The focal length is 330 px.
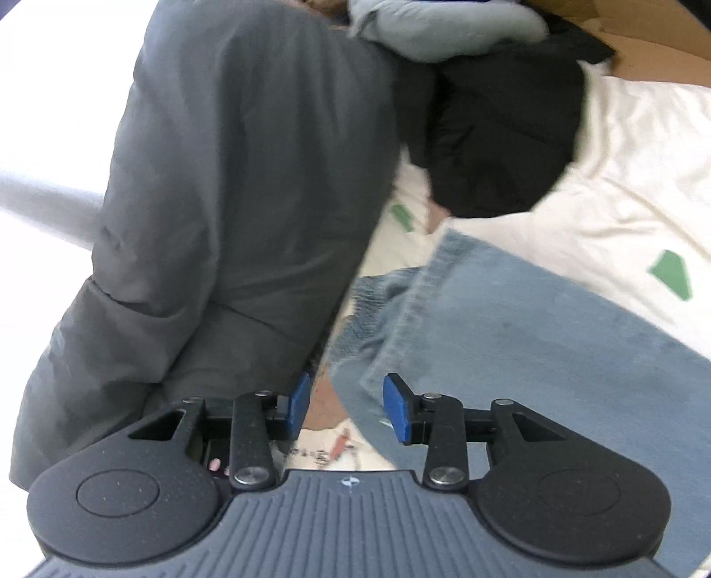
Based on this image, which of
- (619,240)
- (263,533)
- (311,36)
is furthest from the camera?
(311,36)

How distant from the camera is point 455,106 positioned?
1.150ft

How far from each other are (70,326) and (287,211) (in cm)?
38.7

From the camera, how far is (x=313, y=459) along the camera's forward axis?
1.473ft

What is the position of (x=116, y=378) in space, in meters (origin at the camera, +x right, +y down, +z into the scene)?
(-0.360, 0.113, 0.395)

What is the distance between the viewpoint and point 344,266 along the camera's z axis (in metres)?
0.482

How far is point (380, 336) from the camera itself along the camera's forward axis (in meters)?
0.390

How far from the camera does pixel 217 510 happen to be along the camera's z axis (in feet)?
0.149

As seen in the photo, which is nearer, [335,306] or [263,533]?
[263,533]

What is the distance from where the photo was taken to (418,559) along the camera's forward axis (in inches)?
1.46

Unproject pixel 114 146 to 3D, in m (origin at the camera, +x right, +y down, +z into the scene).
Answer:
(-0.339, -0.221, 0.336)

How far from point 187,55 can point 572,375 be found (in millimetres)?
568

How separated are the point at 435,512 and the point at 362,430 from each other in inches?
13.91

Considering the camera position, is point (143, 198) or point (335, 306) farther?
point (335, 306)

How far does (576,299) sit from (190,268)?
450 millimetres

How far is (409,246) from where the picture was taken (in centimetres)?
44.1

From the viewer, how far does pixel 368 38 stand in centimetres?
33.8

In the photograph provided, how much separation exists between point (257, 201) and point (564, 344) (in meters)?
0.388

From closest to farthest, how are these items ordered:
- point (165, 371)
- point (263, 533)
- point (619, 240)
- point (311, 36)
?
point (263, 533)
point (619, 240)
point (311, 36)
point (165, 371)

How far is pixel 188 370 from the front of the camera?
449mm

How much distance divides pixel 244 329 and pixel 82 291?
276 mm

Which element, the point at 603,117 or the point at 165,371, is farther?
the point at 165,371

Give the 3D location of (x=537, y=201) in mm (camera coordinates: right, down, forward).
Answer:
(204, -114, 318)
